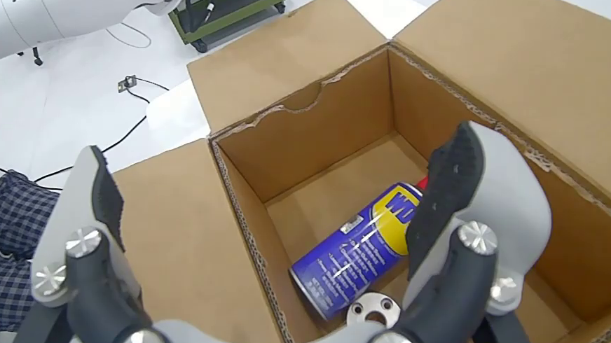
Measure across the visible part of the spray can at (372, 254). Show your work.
Actual size ≈ 6.3 cm
Opposite edges: (347, 222), (387, 272)
Apparent size = √((387 - 347)² + (272 - 222)²) = 64 px
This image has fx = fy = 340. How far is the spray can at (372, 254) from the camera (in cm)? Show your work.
Depth = focal length × actual size / apparent size = 340 × 6.3 / 64 = 33.5 cm
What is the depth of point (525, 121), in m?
0.252
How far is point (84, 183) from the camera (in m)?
0.096
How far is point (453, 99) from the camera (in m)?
0.302
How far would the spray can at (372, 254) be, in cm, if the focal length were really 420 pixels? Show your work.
Depth = focal length × actual size / apparent size = 420 × 6.3 / 64 = 41.3 cm
